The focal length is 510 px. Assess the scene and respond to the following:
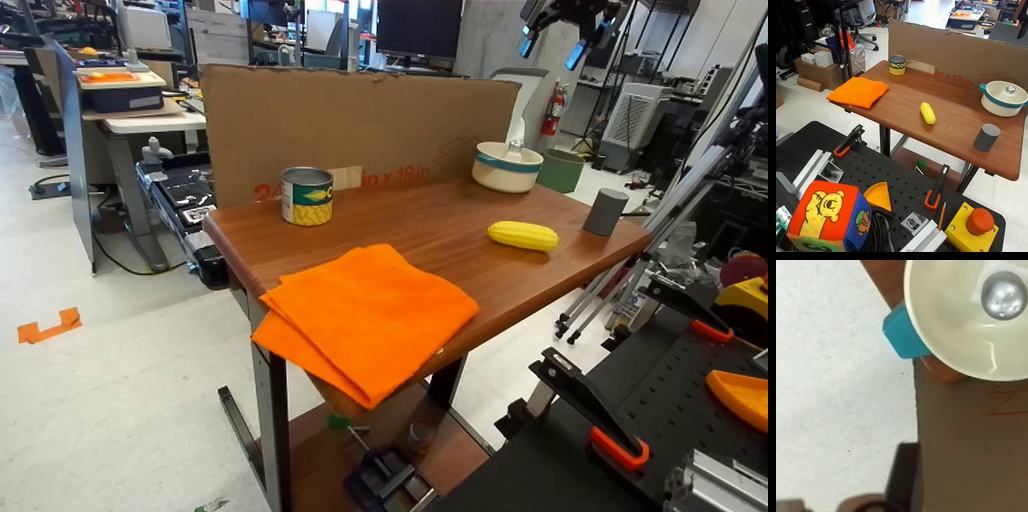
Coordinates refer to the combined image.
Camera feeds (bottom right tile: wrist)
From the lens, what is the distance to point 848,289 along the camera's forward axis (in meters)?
1.165

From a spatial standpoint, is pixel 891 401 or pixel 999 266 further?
pixel 891 401

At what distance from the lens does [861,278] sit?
114.7 centimetres

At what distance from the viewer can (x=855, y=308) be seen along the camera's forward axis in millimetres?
1190

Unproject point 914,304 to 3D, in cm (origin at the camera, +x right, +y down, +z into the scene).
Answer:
(0.7, -4.7, 30.0)

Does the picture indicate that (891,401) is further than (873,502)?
Yes

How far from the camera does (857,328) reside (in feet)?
3.992

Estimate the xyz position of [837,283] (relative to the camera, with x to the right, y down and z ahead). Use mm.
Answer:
(-136, -222, 1158)

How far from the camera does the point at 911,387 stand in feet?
4.263

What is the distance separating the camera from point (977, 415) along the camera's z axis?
1.177 ft

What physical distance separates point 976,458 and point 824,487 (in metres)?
1.225

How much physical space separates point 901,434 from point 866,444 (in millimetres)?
99

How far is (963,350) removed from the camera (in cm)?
31.3

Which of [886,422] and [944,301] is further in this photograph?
[886,422]

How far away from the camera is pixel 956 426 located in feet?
1.186

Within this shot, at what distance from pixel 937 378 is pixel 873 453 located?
40.57 inches

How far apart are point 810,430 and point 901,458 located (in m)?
1.268
